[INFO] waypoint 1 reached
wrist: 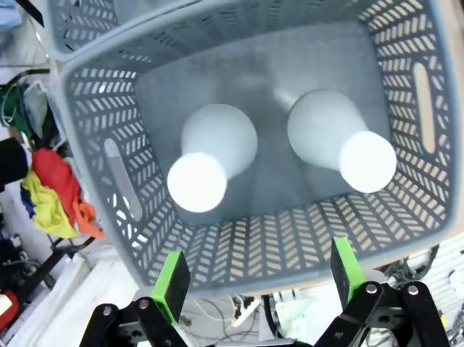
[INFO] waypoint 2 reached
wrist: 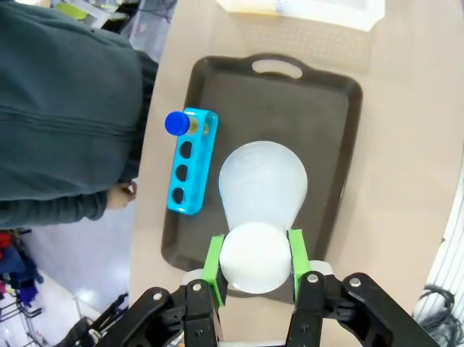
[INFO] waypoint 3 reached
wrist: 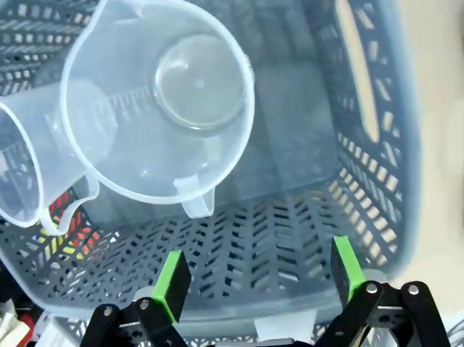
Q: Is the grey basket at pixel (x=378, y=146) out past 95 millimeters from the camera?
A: Yes
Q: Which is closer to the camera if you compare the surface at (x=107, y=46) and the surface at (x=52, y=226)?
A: The surface at (x=107, y=46)
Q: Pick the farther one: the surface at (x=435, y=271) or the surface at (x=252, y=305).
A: The surface at (x=435, y=271)
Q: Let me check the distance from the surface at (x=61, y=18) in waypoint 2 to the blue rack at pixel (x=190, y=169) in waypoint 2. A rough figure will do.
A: 343 millimeters
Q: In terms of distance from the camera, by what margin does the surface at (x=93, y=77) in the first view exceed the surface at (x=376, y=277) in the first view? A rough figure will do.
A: 107 millimeters
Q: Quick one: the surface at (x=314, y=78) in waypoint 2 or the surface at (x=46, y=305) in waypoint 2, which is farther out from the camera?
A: The surface at (x=46, y=305) in waypoint 2
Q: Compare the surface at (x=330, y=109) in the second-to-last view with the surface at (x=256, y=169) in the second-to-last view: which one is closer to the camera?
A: The surface at (x=256, y=169) in the second-to-last view
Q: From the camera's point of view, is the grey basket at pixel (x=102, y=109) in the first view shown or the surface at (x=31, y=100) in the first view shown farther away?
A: The surface at (x=31, y=100) in the first view shown
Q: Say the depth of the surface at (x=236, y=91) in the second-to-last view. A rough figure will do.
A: 438 millimeters
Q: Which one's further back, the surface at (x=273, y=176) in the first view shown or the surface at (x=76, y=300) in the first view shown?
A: The surface at (x=76, y=300) in the first view shown
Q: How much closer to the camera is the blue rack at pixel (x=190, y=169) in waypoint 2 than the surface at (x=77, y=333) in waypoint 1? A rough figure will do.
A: 527 millimeters
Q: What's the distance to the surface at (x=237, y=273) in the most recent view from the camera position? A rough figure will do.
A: 165 millimeters
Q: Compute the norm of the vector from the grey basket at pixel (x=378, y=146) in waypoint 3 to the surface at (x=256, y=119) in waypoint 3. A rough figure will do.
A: 110 millimeters
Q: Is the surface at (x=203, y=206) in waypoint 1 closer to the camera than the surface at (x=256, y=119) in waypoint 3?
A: Yes
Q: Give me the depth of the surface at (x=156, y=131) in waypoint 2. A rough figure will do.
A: 492 millimeters
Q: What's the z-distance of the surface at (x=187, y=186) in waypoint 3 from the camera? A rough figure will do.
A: 131 millimeters
